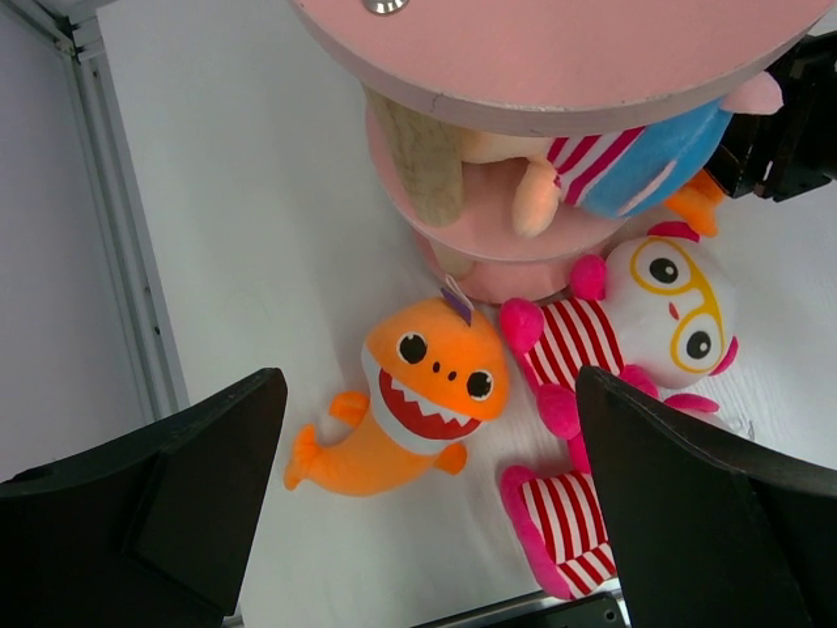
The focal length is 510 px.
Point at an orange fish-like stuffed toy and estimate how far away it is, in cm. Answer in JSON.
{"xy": [434, 360], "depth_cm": 37.7}
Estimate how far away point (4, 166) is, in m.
0.47
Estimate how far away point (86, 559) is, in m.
0.07
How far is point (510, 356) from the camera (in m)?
0.45
